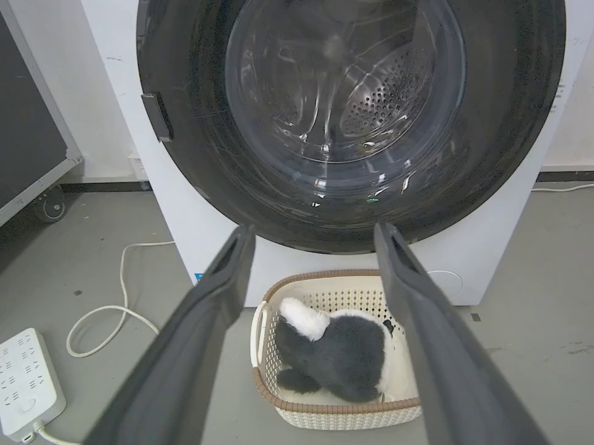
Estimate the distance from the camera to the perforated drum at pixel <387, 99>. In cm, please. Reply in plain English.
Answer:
In this image, the depth of the perforated drum at pixel <387, 99> is roughly 41.2cm.
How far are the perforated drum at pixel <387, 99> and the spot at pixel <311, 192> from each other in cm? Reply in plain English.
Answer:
The actual distance between the perforated drum at pixel <387, 99> and the spot at pixel <311, 192> is close to 17.6cm.
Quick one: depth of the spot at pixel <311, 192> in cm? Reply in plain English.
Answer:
The spot at pixel <311, 192> appears at a camera distance of 47.4cm.
